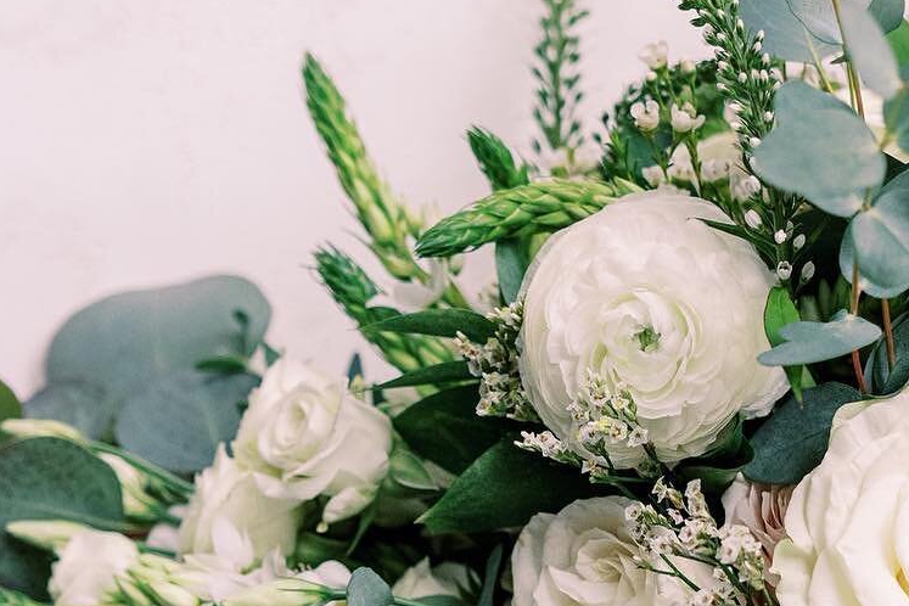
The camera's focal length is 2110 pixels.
How far away does the round eucalyptus leaf at (157,332) sit from the point where this was shot in cm? Round it. Number only.

64

how long is the round eucalyptus leaf at (157,332)
Report lengths in cm. Round it. Number only.

7

